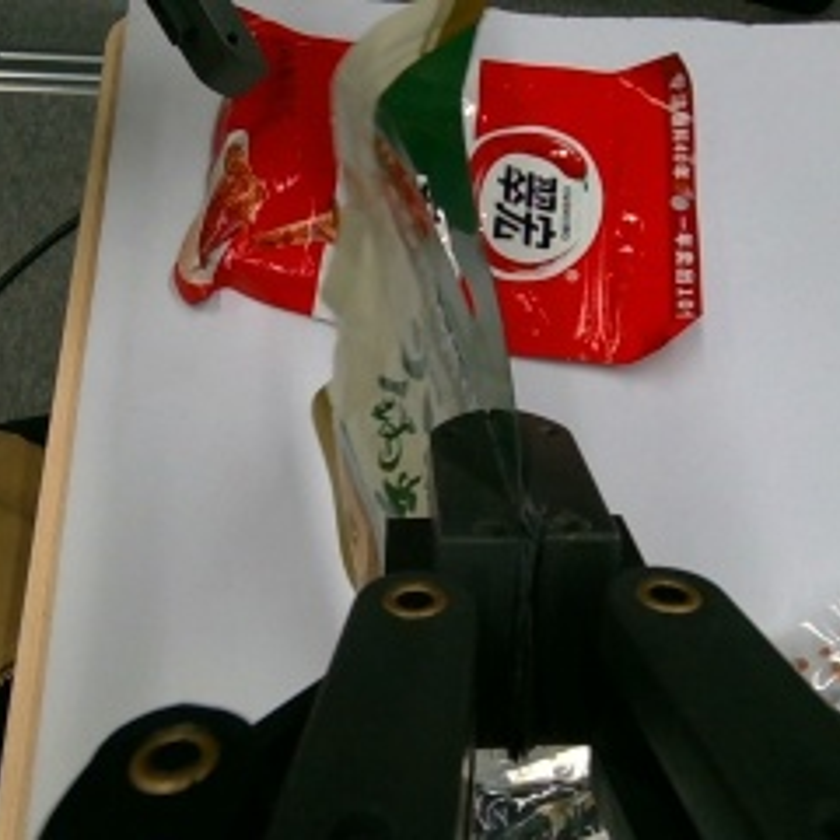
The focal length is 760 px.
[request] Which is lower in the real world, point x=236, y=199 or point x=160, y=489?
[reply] point x=160, y=489
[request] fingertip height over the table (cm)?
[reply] 16.8 centimetres
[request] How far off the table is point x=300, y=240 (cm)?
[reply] 1.8 centimetres
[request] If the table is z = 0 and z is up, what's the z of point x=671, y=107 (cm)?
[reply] 1.7 centimetres
